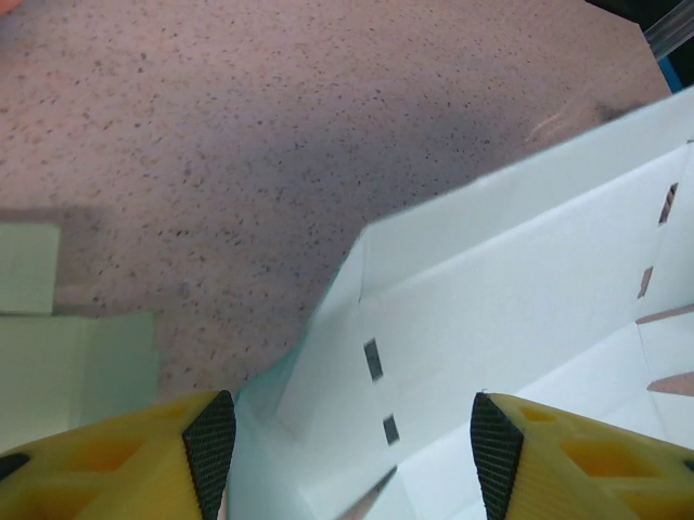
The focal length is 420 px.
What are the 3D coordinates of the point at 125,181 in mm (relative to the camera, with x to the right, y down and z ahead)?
(-120, -42, 227)

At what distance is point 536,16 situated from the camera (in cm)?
50.3

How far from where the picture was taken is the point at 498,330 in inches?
6.89

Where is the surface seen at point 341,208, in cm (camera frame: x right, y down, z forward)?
(-0.4, -3.4, 28.0)

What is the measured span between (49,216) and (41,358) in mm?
70

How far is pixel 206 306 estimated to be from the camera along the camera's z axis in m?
0.221

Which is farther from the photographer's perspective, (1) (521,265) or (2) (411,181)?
(2) (411,181)

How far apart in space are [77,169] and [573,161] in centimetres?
23.0

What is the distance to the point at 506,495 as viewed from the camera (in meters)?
0.074

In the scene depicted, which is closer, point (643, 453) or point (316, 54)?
point (643, 453)

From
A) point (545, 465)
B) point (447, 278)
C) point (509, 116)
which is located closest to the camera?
point (545, 465)

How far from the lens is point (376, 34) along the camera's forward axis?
1.193 ft

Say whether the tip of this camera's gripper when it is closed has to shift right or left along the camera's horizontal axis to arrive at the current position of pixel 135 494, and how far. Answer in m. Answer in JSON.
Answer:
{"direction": "left", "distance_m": 0.029}

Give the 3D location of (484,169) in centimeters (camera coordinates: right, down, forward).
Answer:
(11.6, -7.6, 35.6)

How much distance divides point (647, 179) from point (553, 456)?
0.481ft

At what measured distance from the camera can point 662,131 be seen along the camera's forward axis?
147 mm

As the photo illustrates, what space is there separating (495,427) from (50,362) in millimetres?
189

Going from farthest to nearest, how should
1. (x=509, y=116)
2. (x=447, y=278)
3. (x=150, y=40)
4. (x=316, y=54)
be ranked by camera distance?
(x=509, y=116)
(x=316, y=54)
(x=150, y=40)
(x=447, y=278)

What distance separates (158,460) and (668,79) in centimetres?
83.5

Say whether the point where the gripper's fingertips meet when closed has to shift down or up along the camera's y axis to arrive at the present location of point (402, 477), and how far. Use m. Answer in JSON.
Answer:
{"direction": "down", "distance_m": 0.076}

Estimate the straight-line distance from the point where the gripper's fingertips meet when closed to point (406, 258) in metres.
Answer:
0.046

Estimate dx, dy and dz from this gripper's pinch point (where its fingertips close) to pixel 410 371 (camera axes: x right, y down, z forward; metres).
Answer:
(0.023, 0.008, 0.067)

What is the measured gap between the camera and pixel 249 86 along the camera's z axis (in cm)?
28.6

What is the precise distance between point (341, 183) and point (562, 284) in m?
0.158

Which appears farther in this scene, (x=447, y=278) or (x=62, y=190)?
(x=62, y=190)

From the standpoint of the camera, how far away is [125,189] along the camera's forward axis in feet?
0.739

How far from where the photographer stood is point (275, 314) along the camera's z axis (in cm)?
23.5
